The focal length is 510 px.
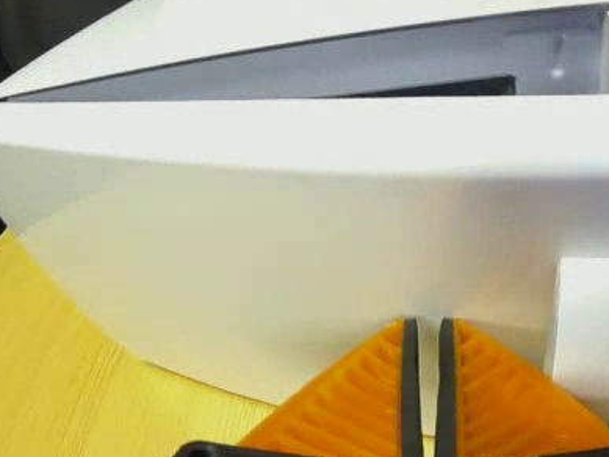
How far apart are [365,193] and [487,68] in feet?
0.265

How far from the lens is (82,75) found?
0.207 m

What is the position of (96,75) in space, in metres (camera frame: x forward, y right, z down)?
(0.198, -0.095, -0.068)

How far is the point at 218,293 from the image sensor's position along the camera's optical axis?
0.619 ft

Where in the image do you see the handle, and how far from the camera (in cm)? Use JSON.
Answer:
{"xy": [594, 321], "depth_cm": 10.5}

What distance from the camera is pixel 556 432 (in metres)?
0.090

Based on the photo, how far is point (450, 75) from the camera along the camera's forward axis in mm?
160

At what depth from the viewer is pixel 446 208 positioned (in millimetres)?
112

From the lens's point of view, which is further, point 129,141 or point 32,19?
point 32,19

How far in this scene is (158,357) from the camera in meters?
0.310

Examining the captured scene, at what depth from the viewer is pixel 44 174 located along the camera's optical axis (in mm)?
176

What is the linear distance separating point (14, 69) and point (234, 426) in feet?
2.507

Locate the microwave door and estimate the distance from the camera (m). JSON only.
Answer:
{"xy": [348, 230], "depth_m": 0.130}

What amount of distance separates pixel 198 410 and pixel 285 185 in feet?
0.894

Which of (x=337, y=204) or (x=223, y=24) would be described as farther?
(x=223, y=24)

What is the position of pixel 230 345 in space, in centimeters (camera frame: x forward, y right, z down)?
(23.3, -3.7, 6.4)

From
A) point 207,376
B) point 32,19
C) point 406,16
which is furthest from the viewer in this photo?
point 32,19

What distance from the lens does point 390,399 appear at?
0.368 ft

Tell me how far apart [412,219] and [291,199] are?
0.031 meters
